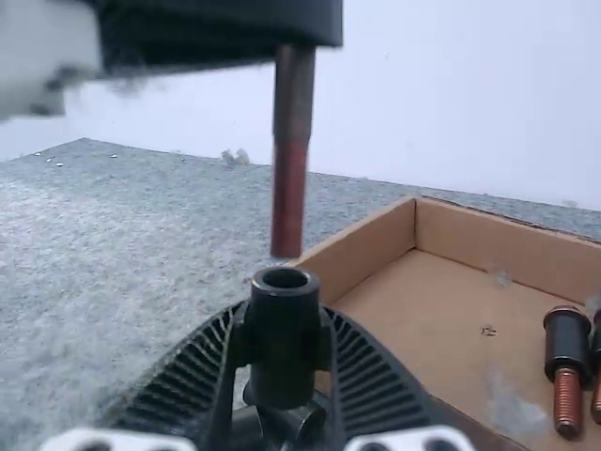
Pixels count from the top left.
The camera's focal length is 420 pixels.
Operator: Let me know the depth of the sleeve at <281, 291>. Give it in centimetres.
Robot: ~11.0 cm
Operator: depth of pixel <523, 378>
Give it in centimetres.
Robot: ~20.2 cm
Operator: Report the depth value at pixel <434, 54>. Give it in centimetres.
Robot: ~38.4 cm
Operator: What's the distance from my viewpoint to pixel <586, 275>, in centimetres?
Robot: ~23.5 cm
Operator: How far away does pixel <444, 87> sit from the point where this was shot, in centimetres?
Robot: ~39.0 cm
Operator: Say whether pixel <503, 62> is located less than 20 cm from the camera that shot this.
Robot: No
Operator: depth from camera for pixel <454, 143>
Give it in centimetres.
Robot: ~40.4 cm
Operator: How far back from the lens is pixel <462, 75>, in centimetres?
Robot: ~37.9 cm
